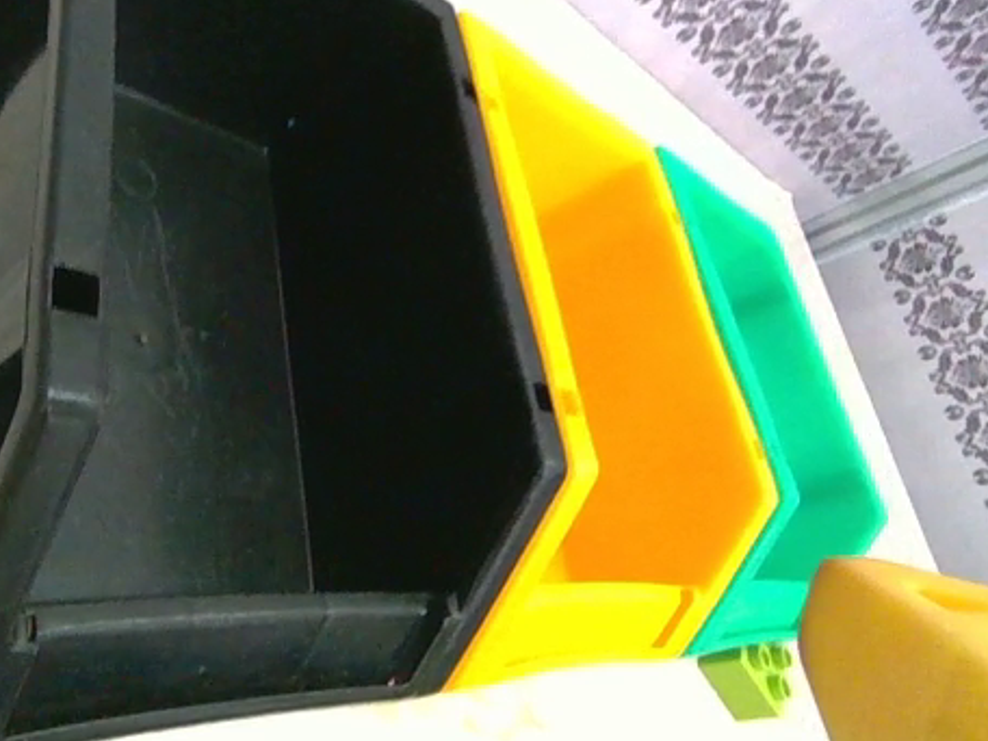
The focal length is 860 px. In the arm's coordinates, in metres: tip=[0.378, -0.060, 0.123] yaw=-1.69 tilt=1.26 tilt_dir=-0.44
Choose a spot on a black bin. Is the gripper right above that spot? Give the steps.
Black bin: at (224, 430)
Going straight down, the gripper lands at: (78, 691)
Gap right in the picture ≈ 0.043 m
Gap up in the picture ≈ 0.076 m
Picture right, in the arm's axes = (cos(yaw), sin(yaw)) = (cos(-1.69), sin(-1.69)) = (-0.119, -0.993)
Picture up, in the arm's axes = (-sin(yaw), cos(yaw)) = (0.993, -0.119)
Move = gap right × picture right + gap up × picture up = 0.043 × (-0.119, -0.993) + 0.076 × (0.993, -0.119) = (0.070, -0.052) m
Goal = tip + move = (0.378, -0.060) + (0.070, -0.052) = (0.448, -0.112) m
Length of the move = √(0.070² + (-0.052)²) = 0.087 m
Lined up (within 0.02 m)? 0.087 ≥ 0.02, so no
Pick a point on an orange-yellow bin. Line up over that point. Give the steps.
Orange-yellow bin: at (642, 538)
Going straight down, the gripper lands at: (78, 691)
Gap right in the picture ≈ 0.193 m
Gap up in the picture ≈ 0.081 m
Picture right, in the arm's axes = (cos(yaw), sin(yaw)) = (cos(-1.69), sin(-1.69)) = (-0.119, -0.993)
Picture up, in the arm's axes = (-sin(yaw), cos(yaw)) = (0.993, -0.119)
Move = gap right × picture right + gap up × picture up = 0.193 × (-0.119, -0.993) + 0.081 × (0.993, -0.119) = (0.057, -0.201) m
Goal = tip + move = (0.378, -0.060) + (0.057, -0.201) = (0.435, -0.261) m
Length of the move = √(0.057² + (-0.201)²) = 0.209 m
Lined up before moving (within 0.02 m)? 0.209 ≥ 0.02, so no
